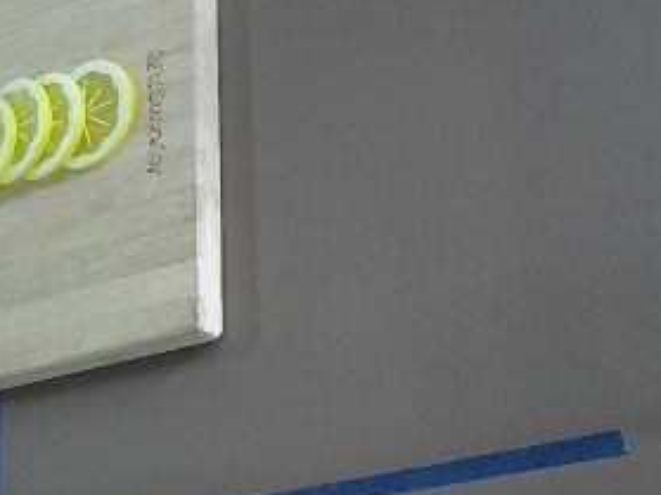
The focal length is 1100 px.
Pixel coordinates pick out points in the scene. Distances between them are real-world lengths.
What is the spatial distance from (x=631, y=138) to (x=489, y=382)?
0.118 meters

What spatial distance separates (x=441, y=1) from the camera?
52.3 centimetres

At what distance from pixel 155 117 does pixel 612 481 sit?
0.294 metres

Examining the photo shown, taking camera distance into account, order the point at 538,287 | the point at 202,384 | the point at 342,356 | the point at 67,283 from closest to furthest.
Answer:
the point at 538,287, the point at 342,356, the point at 202,384, the point at 67,283

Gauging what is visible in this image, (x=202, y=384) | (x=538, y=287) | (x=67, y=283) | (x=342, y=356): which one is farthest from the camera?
(x=67, y=283)

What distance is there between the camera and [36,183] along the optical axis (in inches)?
23.37

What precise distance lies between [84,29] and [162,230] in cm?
13.9

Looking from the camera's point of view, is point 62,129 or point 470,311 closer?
point 470,311

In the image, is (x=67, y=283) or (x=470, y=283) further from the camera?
(x=67, y=283)

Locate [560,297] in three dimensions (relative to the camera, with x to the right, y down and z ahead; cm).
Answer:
(9.5, 2.0, 44.6)

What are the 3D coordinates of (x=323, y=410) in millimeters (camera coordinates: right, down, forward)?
(-3, 72, 484)

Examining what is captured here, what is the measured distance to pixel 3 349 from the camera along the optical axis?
0.569 metres

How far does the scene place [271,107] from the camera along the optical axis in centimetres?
55.3

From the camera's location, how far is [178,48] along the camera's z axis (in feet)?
1.880

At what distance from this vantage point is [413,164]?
502 millimetres

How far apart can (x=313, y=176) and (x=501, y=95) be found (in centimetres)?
9.8

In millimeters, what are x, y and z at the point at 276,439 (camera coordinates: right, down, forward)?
(-24, 86, 492)

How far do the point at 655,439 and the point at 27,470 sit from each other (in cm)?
31.6

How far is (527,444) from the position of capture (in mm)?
433

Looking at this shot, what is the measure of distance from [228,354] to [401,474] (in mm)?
110

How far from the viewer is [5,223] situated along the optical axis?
0.596m

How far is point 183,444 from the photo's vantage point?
0.516 meters

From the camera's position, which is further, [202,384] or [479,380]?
[202,384]
